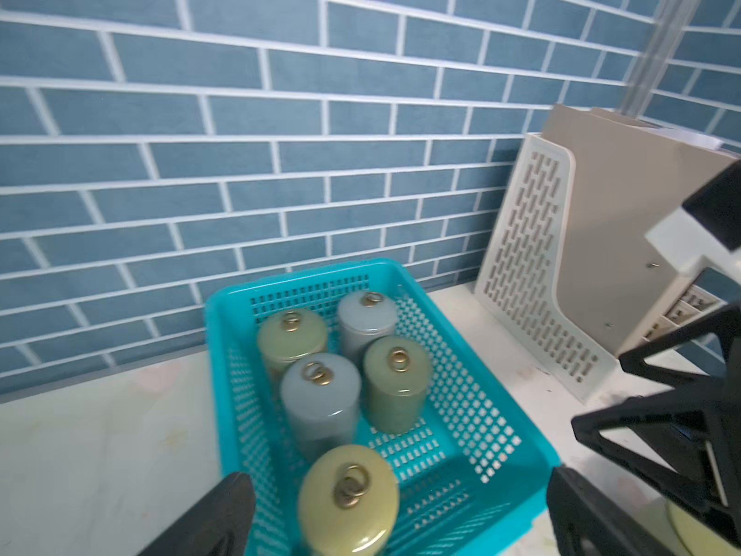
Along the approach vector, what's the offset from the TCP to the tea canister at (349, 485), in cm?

~9.4 cm

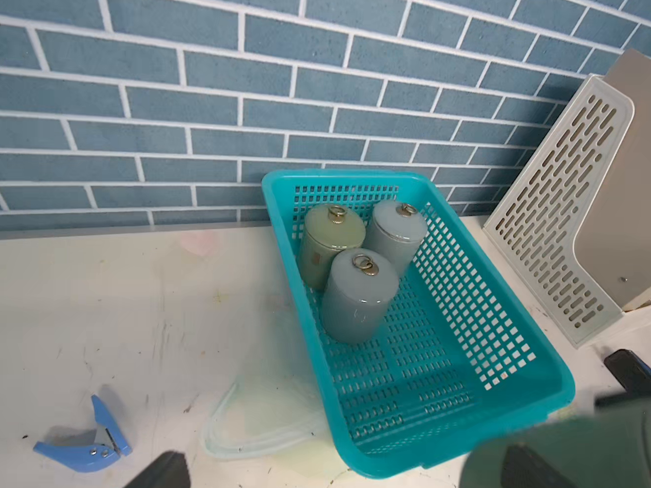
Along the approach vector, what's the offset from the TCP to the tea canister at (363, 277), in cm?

~26.5 cm

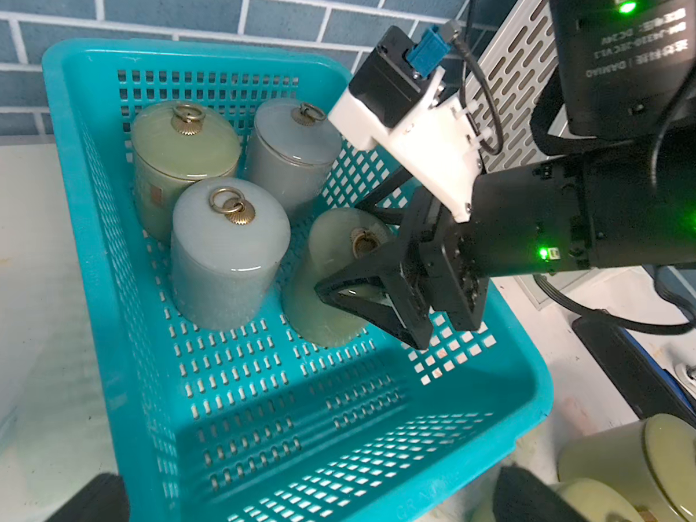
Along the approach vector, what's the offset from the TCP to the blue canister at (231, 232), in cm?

~17.3 cm

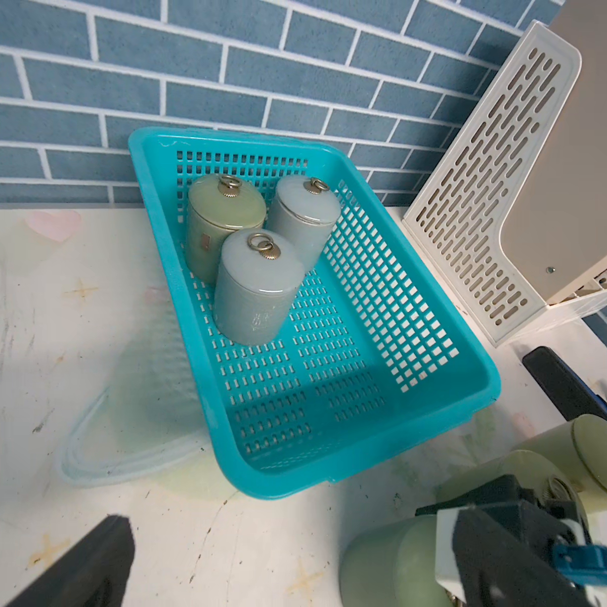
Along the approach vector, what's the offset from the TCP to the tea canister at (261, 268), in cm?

~23.2 cm

